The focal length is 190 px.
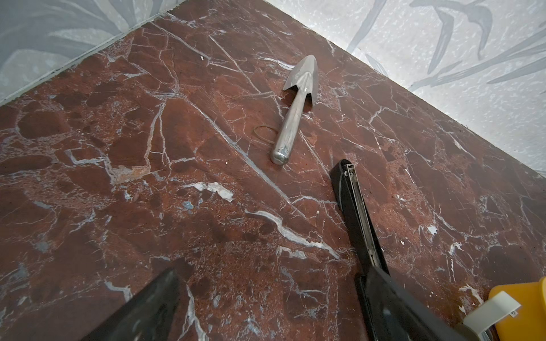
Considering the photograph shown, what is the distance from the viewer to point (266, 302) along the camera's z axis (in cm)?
18.8

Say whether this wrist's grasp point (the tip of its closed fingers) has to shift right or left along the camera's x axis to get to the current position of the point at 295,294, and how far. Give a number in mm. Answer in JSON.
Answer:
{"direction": "right", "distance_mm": 25}

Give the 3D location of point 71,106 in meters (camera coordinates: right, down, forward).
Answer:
(-0.219, -0.065, 0.209)

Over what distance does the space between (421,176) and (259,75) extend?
349 mm

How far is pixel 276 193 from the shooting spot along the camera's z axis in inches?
9.67

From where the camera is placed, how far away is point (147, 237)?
0.18 meters

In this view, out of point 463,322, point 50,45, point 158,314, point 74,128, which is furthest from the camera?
point 50,45

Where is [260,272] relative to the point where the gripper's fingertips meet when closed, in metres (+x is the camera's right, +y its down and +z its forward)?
(-0.012, 0.049, 0.104)

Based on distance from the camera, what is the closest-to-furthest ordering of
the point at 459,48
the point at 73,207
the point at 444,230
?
the point at 73,207, the point at 444,230, the point at 459,48

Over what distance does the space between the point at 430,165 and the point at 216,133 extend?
16.60 inches

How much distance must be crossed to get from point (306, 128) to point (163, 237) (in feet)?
0.80

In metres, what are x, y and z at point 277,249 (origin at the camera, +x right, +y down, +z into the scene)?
(0.006, 0.084, 0.214)

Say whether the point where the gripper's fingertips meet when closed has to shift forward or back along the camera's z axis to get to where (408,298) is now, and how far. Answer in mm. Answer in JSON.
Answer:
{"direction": "back", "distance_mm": 23}

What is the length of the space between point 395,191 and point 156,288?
35.1 cm

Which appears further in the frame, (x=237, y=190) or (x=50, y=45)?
(x=50, y=45)

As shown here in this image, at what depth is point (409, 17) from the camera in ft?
1.45

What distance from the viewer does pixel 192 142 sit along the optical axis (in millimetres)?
238

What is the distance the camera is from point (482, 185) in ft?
1.40

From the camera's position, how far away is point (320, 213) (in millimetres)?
254

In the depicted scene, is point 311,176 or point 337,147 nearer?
point 311,176

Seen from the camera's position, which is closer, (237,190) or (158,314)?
(158,314)

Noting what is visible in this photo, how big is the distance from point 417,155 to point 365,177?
6.52 inches

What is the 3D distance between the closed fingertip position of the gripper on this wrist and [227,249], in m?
0.12

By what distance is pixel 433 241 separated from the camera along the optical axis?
30.0 cm

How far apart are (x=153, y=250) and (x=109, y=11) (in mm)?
365

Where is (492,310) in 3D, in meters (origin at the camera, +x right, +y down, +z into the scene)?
(0.241, 0.144, 0.209)

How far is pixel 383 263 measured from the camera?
221 mm
